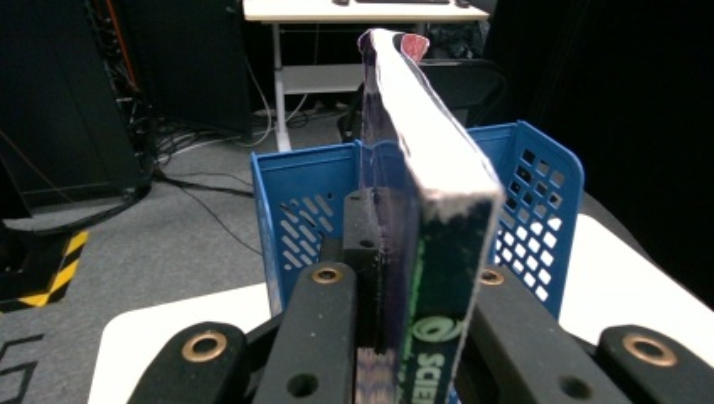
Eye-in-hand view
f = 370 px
distance camera point (118, 248) -> ~1.33 m.
How far is point (627, 157) from me, looking through this camera? -> ~1.38 m.
How do point (628, 78) and point (189, 100) compare, which is closer to the camera? -> Point (628, 78).
From this vantage point, how far off is point (245, 313)? -> ~0.47 m.
distance camera point (575, 278) -> ~0.56 m.
If I'm looking through this camera, how far away is point (197, 209)? -> ~1.51 m.
Q: distance between point (628, 78) and point (245, 313)? -> ~1.53 m.
